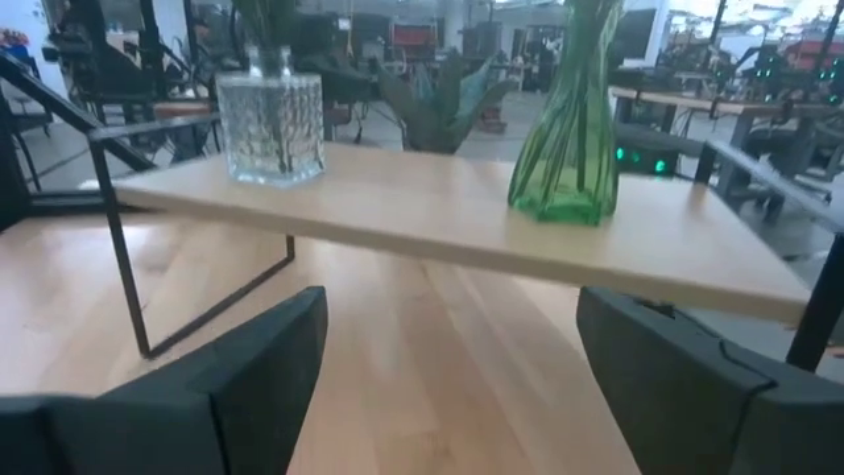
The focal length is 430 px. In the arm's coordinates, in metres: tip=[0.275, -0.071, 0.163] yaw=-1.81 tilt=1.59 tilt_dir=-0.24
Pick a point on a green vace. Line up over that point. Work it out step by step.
Green vace: pixel (569, 119)
Where the gripper would land: below the picture
Offset right in the picture ≈ 0.073 m
Offset up in the picture ≈ 0.159 m
Picture right, in the arm's axes = (cos(yaw), sin(yaw)) = (cos(-1.81), sin(-1.81)) = (-0.237, -0.972)
Picture up, in the arm's axes = (-sin(yaw), cos(yaw)) = (0.972, -0.237)
Move = offset right · picture right + offset up · picture up = 0.073 · (-0.237, -0.972) + 0.159 · (0.972, -0.237) = (0.137, -0.109) m
Target = tip + move = (0.275, -0.071) + (0.137, -0.109) = (0.412, -0.180) m
Length of the move = √(0.137² + (-0.109)²) = 0.175 m
Lined up before moving (within 0.02 m)? 0.175 ≥ 0.02, so no
